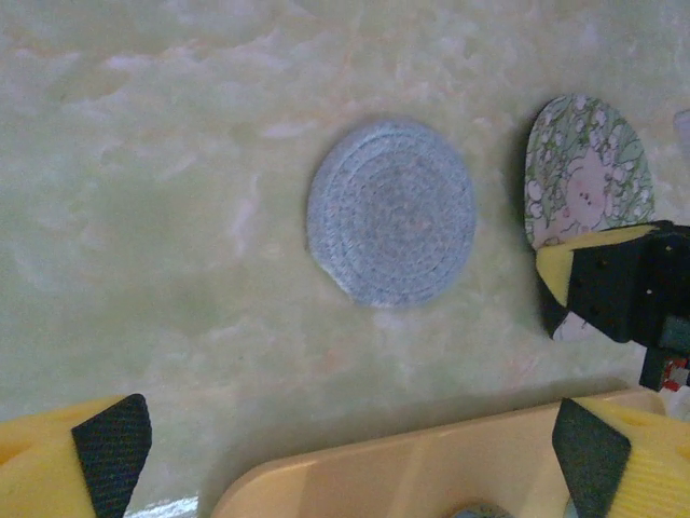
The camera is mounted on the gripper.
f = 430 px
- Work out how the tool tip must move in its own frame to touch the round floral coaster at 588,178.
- right 0.169m, then down 0.024m, then forward 0.226m
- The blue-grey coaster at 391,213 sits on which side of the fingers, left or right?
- right
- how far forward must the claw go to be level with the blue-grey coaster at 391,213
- approx. 0.149m
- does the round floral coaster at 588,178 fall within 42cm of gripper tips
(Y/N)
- Y
